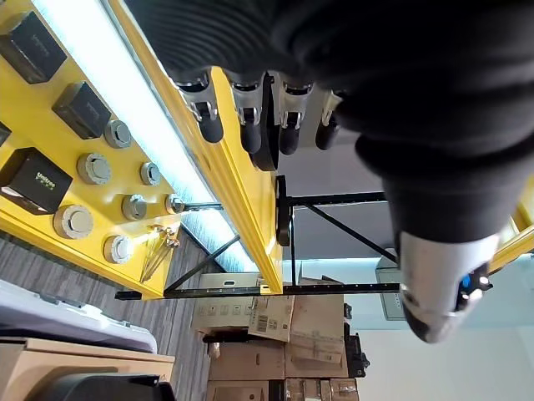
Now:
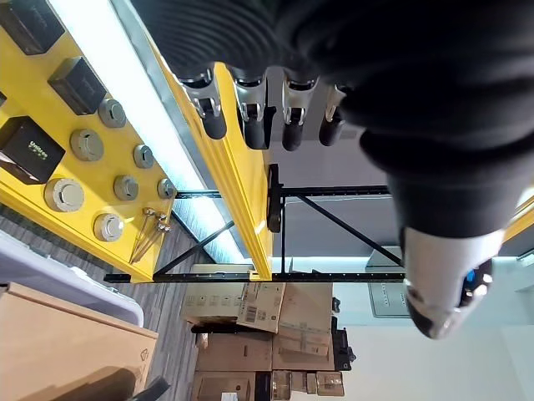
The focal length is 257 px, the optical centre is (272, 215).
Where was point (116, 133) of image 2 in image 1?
[122, 153]
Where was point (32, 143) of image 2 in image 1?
[39, 174]
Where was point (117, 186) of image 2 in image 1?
[125, 206]
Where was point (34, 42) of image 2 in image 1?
[36, 70]
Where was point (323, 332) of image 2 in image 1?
[336, 339]
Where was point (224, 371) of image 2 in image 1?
[237, 380]
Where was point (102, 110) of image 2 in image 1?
[107, 132]
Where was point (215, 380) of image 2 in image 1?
[229, 389]
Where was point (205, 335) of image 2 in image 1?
[217, 344]
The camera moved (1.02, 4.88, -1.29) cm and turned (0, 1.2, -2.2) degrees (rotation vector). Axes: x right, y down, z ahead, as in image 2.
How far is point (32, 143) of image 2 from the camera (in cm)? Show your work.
Match in image 1: (39, 174)
Lens distortion: small
With the camera's turn undone = (39, 174) rotated by (0, -1.2, 2.2) degrees = (31, 164)
Shift in y = 164 - 143 = 21 px
Pixels from centre = 164 - 215 = -51 px
Depth = (focal length × move down - pixels from centre × move ahead) / shift = (257 × 4.88 - (-51) × (-1.29)) / 21 = (1254.16 - 65.79) / 21 = 1188.37 / 21 = 56.6 cm
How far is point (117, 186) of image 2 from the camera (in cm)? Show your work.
Match in image 1: (125, 206)
Lens distortion: small
With the camera's turn undone = (125, 206) rotated by (0, -1.2, 2.2) degrees = (118, 200)
Shift in y = 200 - 186 = 14 px
Pixels from centre = 200 - 215 = -15 px
Depth = (focal length × move down - pixels from centre × move ahead) / shift = (257 × 4.88 - (-15) × (-1.29)) / 14 = (1254.16 - 19.35) / 14 = 1234.81 / 14 = 88.2 cm
